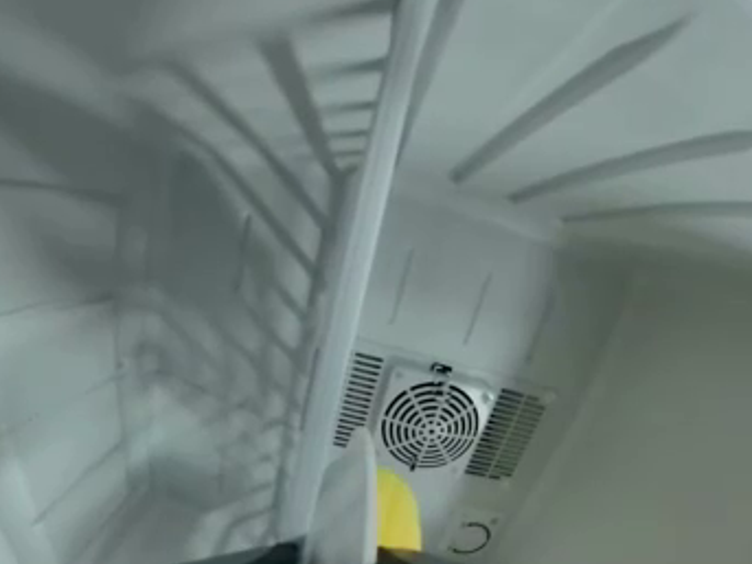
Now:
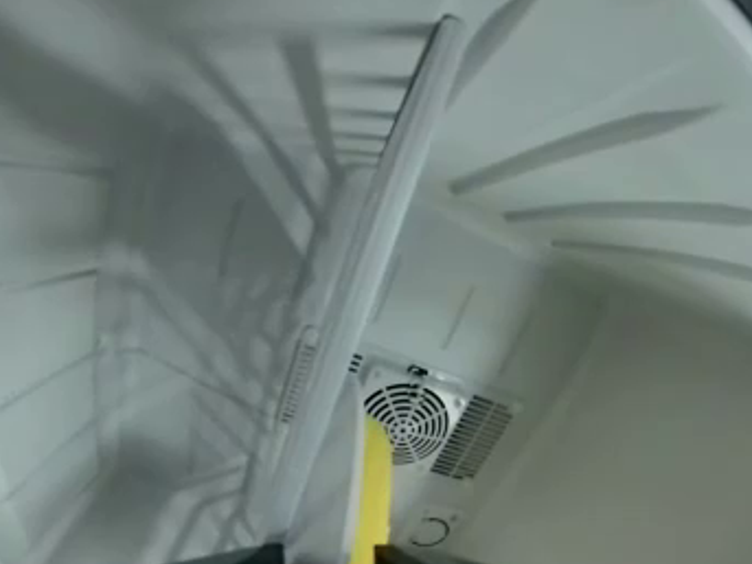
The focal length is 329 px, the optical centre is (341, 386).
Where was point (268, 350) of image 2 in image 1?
[287, 361]
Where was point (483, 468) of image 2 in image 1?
[520, 466]
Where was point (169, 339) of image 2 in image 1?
[190, 358]
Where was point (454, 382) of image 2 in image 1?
[480, 377]
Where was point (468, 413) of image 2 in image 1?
[498, 408]
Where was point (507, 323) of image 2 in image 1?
[528, 310]
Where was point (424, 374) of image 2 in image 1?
[448, 371]
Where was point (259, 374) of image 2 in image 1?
[281, 386]
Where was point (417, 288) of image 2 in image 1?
[431, 283]
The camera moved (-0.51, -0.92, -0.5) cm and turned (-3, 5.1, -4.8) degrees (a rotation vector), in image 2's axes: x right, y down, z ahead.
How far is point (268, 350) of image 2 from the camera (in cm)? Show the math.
Same point in image 1: (287, 361)
Lens distortion: small
Corrected for the turn = (287, 361) rotated by (3, -5.1, 4.8) degrees = (259, 337)
Shift in y = 337 − 350 = -13 px
Pixels from centre = 337 − 386 = -49 px
Depth = (focal length × move down − pixels from centre × move ahead) / shift = (329 × (-0.92) − (-49) × (-0.5)) / (-13) = (-302.68 − 24.5) / (-13) = -327.18 / (-13) = 25.2 cm
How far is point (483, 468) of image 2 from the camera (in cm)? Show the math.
Same point in image 1: (520, 466)
Lens distortion: too large to triangulate
Depth by eye ≈ 30.3 cm
